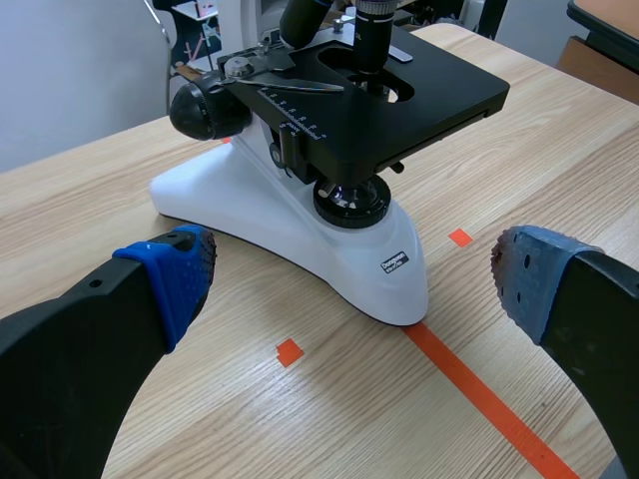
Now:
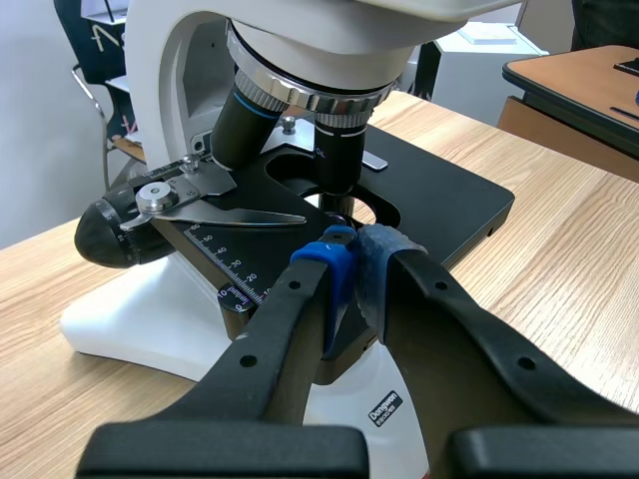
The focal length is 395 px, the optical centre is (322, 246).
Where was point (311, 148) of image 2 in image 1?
[352, 42]
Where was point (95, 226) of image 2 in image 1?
[186, 100]
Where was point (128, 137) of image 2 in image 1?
[189, 64]
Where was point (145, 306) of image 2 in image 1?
[214, 179]
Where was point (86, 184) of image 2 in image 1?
[149, 109]
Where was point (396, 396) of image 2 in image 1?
[404, 255]
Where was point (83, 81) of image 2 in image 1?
[151, 6]
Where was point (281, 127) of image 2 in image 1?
[332, 27]
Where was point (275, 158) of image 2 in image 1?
[325, 49]
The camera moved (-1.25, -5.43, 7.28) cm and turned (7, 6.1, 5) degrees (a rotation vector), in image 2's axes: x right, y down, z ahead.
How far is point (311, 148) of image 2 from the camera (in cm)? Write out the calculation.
In image 1: (352, 42)
Lens distortion: small
Corrected for the turn = (352, 42) rotated by (-7, -6.1, -5) degrees = (295, 100)
Disparity in y = 100 − 148 = -48 px
Pixels from centre = 100 − 246 = -146 px
Depth = (focal length × move down − pixels from centre × move ahead) / disparity = (395 × (-5.43) − (-146) × 7.28) / (-48) = (-2144.85 − (-1062.88)) / (-48) = -1081.97 / (-48) = 22.5 cm
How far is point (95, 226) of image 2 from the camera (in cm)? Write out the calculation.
In image 1: (186, 100)
Lens distortion: small
Corrected for the turn = (186, 100) rotated by (-7, -6.1, -5) degrees = (132, 162)
Disparity in y = 162 − 226 = -64 px
Pixels from centre = 162 − 246 = -84 px
Depth = (focal length × move down − pixels from centre × move ahead) / disparity = (395 × (-5.43) − (-84) × 7.28) / (-64) = (-2144.85 − (-611.52)) / (-64) = -1533.33 / (-64) = 24.0 cm
